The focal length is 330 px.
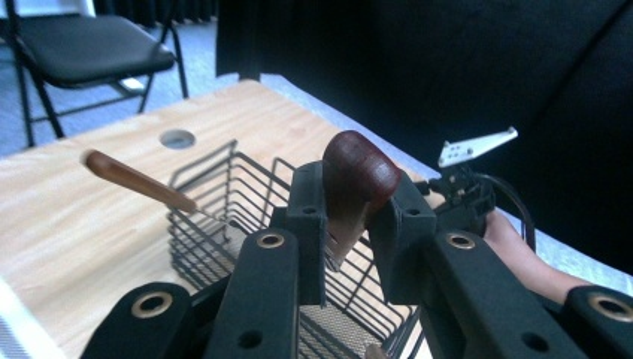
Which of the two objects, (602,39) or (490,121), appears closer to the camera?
(602,39)

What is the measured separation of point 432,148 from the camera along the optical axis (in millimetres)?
1318

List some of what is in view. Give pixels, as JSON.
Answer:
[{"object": "basket", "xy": [217, 204]}]

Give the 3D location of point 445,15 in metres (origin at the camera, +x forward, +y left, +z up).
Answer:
(1.114, -0.446, 0.567)

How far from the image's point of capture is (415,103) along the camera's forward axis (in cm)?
129.3

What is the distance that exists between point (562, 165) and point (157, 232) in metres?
1.230

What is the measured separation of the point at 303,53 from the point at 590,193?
1.257 meters

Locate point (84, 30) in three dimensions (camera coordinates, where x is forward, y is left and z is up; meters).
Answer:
(1.046, 0.756, 0.485)

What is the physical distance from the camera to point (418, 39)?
120.0 centimetres

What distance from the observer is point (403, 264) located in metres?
0.080

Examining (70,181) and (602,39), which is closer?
(70,181)

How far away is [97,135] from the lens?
0.457 m

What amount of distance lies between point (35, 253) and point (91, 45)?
92.8cm

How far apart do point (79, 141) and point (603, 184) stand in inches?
54.36

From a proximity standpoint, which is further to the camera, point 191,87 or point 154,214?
point 191,87

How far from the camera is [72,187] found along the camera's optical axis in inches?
15.04

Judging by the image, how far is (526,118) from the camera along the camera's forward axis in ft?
3.539

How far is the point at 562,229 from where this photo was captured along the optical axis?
116.0 cm
